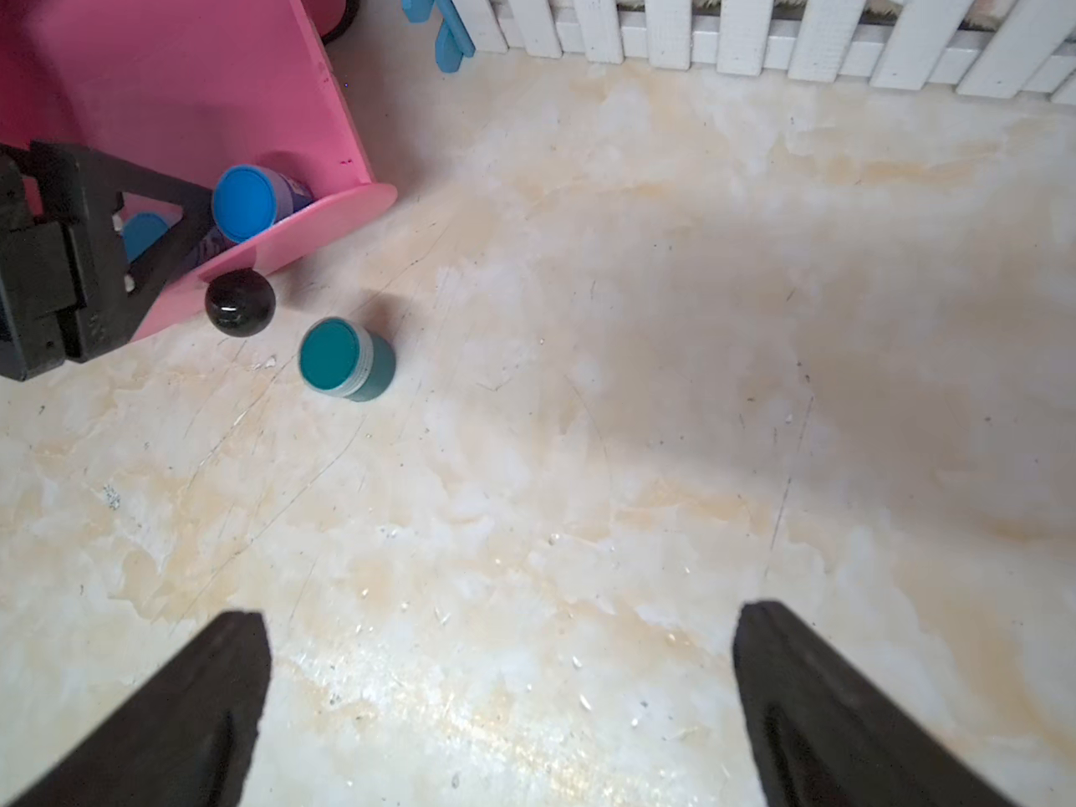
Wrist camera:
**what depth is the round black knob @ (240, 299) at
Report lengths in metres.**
approximately 0.26 m

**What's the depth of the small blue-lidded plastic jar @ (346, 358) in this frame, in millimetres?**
approximately 253 mm

